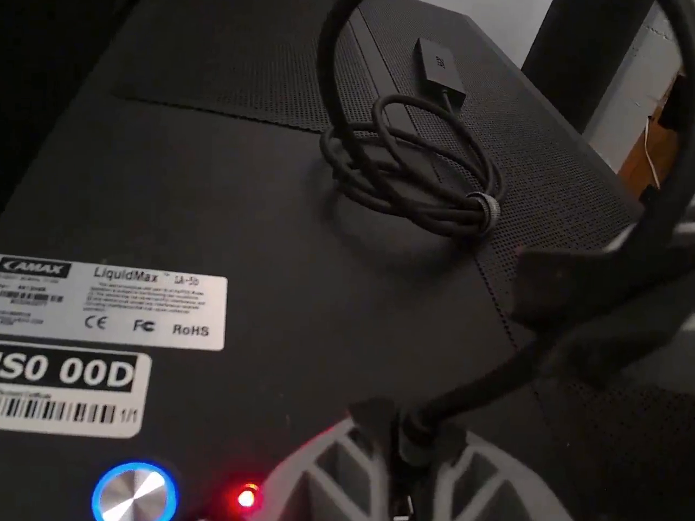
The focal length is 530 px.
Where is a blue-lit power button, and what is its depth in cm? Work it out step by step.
Location: (134, 496)
Endpoints: (92, 500), (177, 500)
Span in the image = 177 - 92 = 85 px
Actual span: about 1.8 cm
Depth = focal length * actual span / span in the image = 530 * 1.8 / 85 = 11.2 cm
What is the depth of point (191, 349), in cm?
14.2
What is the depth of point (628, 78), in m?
1.58
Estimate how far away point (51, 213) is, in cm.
16.0
